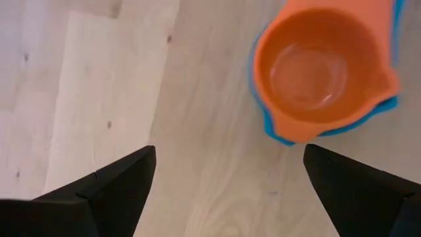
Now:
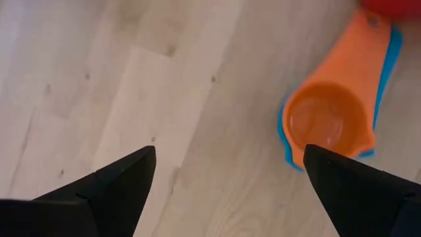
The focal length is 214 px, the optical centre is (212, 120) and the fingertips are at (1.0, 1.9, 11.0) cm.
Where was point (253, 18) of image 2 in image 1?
out of view
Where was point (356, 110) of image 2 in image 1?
[361, 43]
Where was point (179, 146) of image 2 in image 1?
[140, 129]
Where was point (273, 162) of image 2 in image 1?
[256, 137]
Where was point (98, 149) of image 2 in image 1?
[51, 144]
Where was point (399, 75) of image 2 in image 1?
out of view
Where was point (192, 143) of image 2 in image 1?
[154, 125]
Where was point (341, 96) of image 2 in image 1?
[337, 25]
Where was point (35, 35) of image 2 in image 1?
out of view
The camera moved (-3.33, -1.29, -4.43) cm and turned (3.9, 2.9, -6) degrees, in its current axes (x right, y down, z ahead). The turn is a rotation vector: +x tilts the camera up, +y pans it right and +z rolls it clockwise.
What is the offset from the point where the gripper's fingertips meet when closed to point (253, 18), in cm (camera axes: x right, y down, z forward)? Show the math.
Match in image 1: out of view, so can't triangulate
Depth ~ 19.0 cm
Right of the camera ~ 3.7 cm
Down from the camera ~ -9.2 cm
Offset = (right, down, depth) - fingertips = (3.7, -9.2, 19.0) - (1.0, 1.9, 11.0) = (2.7, -11.1, 8.0) cm
Between the fingers? no
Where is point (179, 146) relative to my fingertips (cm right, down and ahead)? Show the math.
Match in image 1: (140, 129)
Lens distortion: small
Without the rotation = (140, 129) rotated by (-3.9, -2.9, 6) degrees = (126, 136)
Parallax in x = 126 - 179 = -53 px
Pixels from centre = 126 - 212 = -86 px
Depth = (focal length * move right - pixels from centre * move ahead) / parallax = (214 * (-3.33) - (-86) * (-4.43)) / (-53) = (-712.62 - 380.98) / (-53) = -1093.6 / (-53) = 20.6 cm
Right of the camera = (x - centre x) * depth / focal length = (179 - 212) * 20.6 / 214 = -3.2 cm
Down from the camera = (y - centre y) * depth / focal length = (146 - 120) * 20.6 / 214 = 2.5 cm
Offset = (right, down, depth) - fingertips = (-3.2, 2.5, 20.6) - (1.0, 1.9, 11.0) = (-4.2, 0.6, 9.6) cm
Between the fingers? no
